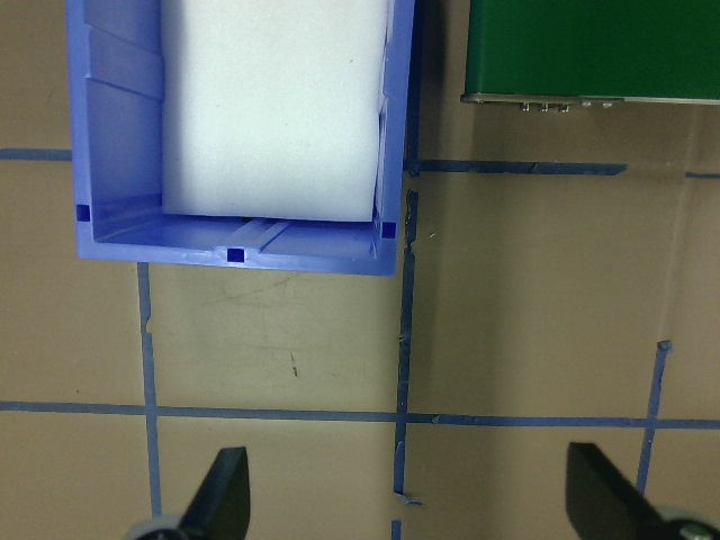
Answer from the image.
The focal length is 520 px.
Point (x=539, y=392) lies at a distance from the bin @ (x=231, y=239) of about 32.3 cm.
Weighing point (x=556, y=324) against point (x=344, y=43) for camera distance, the nearer is point (x=344, y=43).
Between the bin @ (x=231, y=239) and point (x=8, y=456), the nearer to the camera turns out to be the bin @ (x=231, y=239).
Point (x=8, y=456) lies at a distance from point (x=556, y=324) of about 55.6 cm.
Along the camera's viewing axis, point (x=539, y=392) is 49.7 cm out.
Point (x=55, y=277) has a depth from the camera of 48.0 cm.
